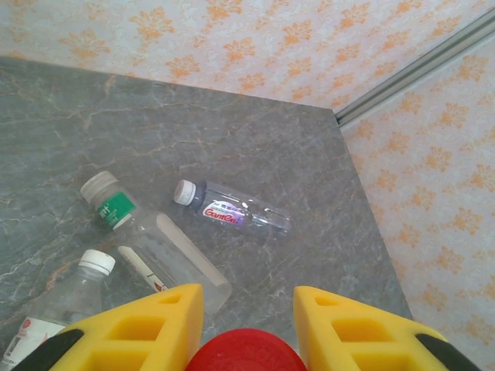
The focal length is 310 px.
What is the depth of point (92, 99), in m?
0.412
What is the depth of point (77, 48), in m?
0.394
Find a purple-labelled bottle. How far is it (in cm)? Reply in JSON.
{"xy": [215, 202], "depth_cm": 40.4}
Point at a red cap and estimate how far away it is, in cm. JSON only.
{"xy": [243, 349], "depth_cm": 7.1}
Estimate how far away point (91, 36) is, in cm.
38.4
